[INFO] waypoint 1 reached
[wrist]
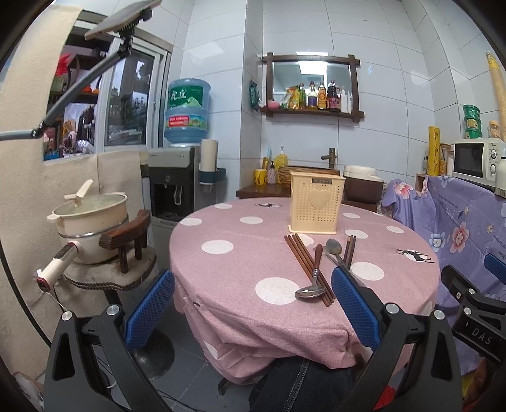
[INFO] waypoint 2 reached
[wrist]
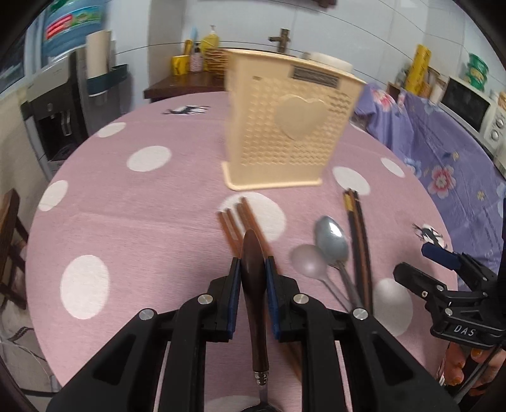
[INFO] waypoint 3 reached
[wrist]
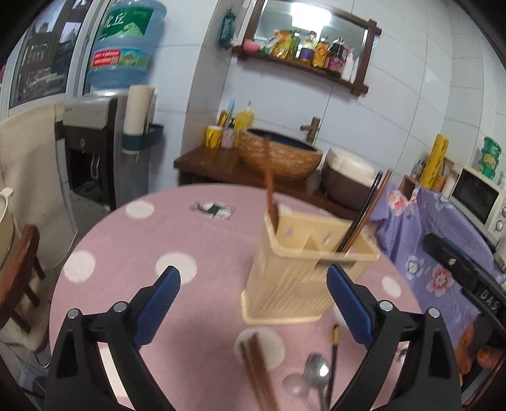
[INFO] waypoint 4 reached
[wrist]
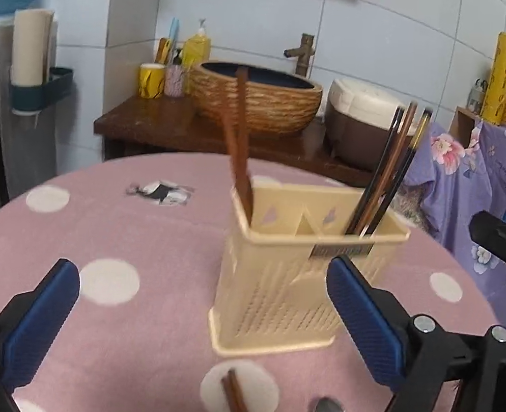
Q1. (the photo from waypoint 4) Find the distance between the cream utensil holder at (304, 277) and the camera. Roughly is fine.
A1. Roughly 0.23 m from the viewpoint.

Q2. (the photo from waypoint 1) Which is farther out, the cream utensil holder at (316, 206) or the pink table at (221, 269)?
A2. It would be the cream utensil holder.

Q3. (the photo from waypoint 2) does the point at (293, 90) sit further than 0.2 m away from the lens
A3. no

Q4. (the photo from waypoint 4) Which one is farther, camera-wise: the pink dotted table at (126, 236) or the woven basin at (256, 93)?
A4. The woven basin sits farther back.

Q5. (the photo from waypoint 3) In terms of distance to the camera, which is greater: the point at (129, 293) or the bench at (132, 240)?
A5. Probably the bench at (132, 240).

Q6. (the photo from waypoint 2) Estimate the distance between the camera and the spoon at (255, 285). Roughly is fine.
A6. Depth: 0.11 m.

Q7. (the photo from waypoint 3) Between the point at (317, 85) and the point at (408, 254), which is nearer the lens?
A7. The point at (408, 254) is closest.

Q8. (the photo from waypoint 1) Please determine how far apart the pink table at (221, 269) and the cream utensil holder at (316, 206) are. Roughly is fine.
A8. Somewhere around 0.29 m.

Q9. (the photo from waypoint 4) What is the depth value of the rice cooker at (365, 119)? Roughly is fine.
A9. It's 0.67 m away.

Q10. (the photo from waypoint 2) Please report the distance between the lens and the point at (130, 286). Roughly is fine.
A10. 0.14 m, roughly.

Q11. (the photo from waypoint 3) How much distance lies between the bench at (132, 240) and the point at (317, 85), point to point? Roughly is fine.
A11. Roughly 1.11 m in a straight line.

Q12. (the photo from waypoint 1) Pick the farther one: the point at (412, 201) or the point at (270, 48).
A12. I think the point at (270, 48).

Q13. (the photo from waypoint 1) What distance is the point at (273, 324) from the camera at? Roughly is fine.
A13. About 0.21 m.

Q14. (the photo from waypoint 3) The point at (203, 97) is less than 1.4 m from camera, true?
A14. yes

